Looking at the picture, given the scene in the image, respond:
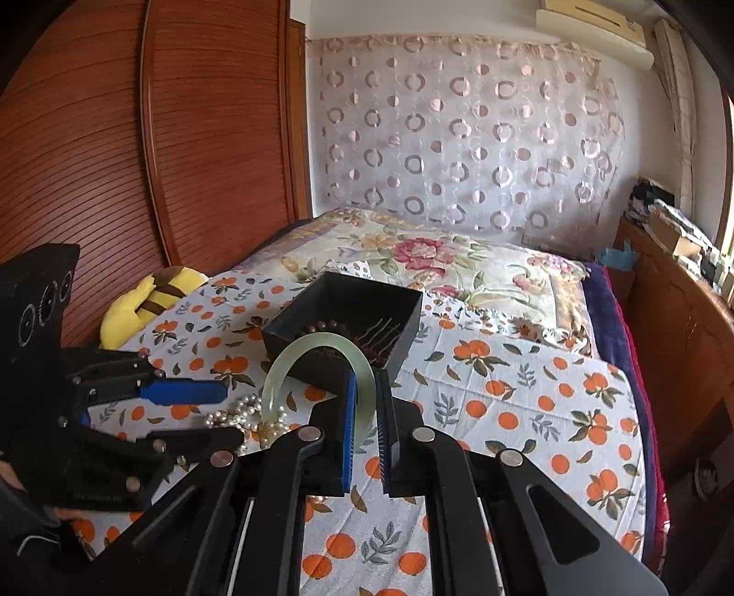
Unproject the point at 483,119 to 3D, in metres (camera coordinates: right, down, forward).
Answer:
(0.799, -1.283, 1.471)

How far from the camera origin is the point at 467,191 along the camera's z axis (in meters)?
1.817

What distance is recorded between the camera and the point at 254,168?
1.054m

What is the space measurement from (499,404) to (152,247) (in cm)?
104.0

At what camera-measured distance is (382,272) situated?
1026mm

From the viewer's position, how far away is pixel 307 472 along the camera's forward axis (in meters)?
0.068

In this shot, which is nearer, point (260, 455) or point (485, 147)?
point (260, 455)

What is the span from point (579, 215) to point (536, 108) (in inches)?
31.57

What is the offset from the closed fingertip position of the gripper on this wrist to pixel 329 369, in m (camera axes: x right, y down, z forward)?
(-0.033, 0.017, 0.117)

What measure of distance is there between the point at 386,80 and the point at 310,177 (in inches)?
41.99

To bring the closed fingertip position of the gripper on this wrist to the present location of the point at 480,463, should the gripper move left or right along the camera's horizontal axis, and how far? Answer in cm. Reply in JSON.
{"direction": "right", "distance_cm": 3.3}

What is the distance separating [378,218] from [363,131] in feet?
3.240

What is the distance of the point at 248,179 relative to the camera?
104.5cm

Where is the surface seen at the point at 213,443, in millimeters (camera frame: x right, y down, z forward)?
(-80, 71, 121)

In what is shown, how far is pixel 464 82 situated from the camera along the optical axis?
1.365 metres

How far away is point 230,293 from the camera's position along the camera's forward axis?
0.429 meters

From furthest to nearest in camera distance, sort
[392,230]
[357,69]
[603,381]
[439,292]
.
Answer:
1. [357,69]
2. [392,230]
3. [439,292]
4. [603,381]

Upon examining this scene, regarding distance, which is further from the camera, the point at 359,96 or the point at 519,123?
the point at 359,96

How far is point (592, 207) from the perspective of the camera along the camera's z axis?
1.405 m

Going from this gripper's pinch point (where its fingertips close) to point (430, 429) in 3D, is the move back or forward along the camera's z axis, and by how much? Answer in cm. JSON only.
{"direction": "back", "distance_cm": 4.9}

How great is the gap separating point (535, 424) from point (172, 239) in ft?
3.489

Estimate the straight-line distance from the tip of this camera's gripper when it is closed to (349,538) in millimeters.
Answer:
133

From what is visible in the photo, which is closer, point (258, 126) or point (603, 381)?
point (603, 381)

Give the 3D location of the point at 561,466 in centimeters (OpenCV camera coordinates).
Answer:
(17.8, 14.3, 18.1)

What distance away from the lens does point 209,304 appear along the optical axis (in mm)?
404

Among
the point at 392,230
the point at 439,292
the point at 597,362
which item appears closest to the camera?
the point at 597,362

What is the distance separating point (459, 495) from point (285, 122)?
4.793ft
